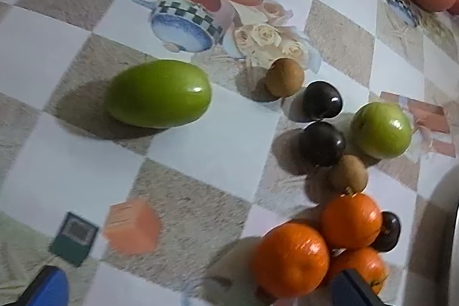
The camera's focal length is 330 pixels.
The round green fruit at 157,93 — how wide is it in reality? In mm, please. -> 35
Length of the round green fruit at 157,93 (longest side)? In mm, please. -> 54
Tell me the distance from the camera to the dark fruit at 322,142. In mm, please. -> 188
